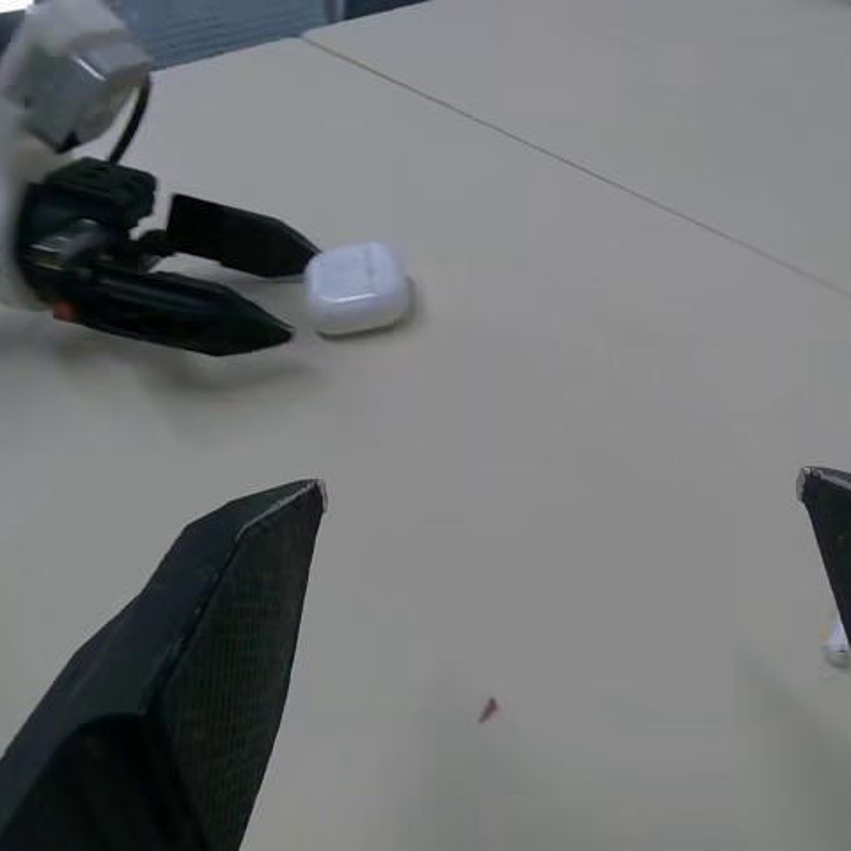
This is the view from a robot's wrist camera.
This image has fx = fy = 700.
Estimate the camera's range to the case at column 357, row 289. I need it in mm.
279 mm.

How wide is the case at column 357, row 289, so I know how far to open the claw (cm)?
4.1 cm.

